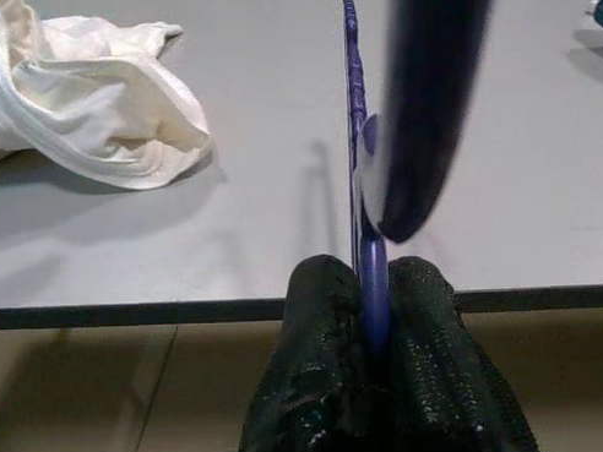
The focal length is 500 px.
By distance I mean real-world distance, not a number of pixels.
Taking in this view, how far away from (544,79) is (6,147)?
1.237ft

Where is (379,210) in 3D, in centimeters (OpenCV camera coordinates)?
(1.0, -0.2, 6.2)

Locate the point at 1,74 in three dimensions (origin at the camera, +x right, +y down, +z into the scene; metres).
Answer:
(-0.160, -0.081, 0.278)

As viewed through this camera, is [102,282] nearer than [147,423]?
Yes

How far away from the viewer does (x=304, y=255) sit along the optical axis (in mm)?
252

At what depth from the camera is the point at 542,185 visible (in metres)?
0.275

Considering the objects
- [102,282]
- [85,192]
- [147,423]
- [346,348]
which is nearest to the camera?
[346,348]

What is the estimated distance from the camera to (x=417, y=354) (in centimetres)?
6.5

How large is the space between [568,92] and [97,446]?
926 millimetres

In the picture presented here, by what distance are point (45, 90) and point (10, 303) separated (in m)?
0.118

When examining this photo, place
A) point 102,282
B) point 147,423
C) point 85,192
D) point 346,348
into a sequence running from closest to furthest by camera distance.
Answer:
point 346,348 → point 102,282 → point 85,192 → point 147,423

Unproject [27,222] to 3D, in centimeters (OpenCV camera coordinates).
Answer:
(-16.0, -0.2, 29.9)

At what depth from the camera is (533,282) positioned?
0.220m

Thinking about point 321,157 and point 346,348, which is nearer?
point 346,348

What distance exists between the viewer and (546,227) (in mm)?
248

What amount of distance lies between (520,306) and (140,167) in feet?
0.750

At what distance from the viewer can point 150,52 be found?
0.499 m

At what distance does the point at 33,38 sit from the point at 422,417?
354 millimetres

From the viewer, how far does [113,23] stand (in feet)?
1.978

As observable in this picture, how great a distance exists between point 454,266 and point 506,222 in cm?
4.5

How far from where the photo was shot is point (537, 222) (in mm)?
252

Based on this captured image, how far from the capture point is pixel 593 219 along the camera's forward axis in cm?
24.8
